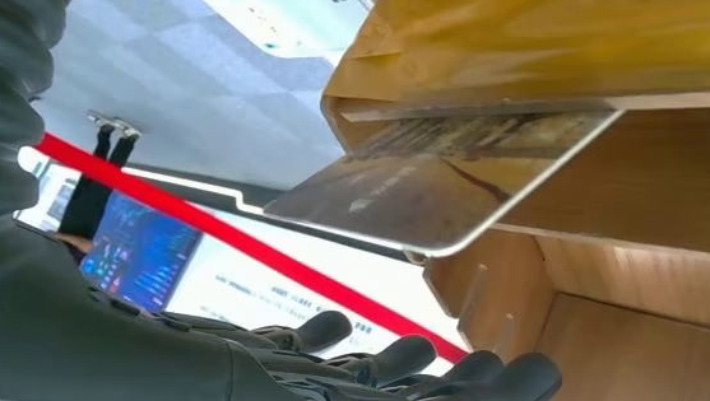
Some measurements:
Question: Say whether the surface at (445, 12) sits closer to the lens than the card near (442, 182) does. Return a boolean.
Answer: false

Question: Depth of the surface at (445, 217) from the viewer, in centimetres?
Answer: roughly 7.6 cm

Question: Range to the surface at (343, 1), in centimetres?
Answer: roughly 17.0 cm

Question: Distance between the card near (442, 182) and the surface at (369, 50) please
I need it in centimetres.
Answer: roughly 6.8 cm

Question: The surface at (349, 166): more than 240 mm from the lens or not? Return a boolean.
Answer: false

